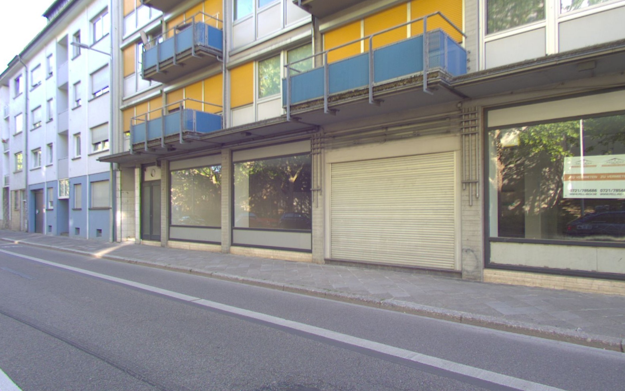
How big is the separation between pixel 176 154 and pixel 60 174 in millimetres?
13488

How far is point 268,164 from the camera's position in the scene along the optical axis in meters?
13.5

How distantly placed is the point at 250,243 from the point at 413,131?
6162 millimetres

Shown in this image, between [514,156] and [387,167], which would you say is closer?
[387,167]

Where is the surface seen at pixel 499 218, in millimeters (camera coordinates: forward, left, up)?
(8246, -3827, -453)

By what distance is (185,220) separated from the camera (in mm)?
16210

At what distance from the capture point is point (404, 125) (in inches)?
356

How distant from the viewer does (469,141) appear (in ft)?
26.3

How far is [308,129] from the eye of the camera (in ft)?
35.3

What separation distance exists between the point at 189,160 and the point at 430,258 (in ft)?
32.2

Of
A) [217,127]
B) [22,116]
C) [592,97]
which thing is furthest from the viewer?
[22,116]

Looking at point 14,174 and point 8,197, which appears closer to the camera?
point 14,174

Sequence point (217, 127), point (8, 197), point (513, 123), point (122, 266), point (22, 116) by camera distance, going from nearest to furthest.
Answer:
point (513, 123) → point (122, 266) → point (217, 127) → point (22, 116) → point (8, 197)

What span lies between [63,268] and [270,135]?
7.07 meters

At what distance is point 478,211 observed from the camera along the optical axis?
7.89 meters

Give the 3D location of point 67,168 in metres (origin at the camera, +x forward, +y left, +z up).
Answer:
(23.13, 14.38, 1.57)

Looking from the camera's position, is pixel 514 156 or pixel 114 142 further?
pixel 114 142

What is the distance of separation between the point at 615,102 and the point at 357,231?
18.1 feet

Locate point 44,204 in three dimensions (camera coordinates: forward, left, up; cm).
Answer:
(2568, 1747, -61)

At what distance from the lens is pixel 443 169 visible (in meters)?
8.47

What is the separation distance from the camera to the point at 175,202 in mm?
15915

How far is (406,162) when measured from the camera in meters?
9.06

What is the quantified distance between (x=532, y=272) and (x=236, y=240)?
8.53 m
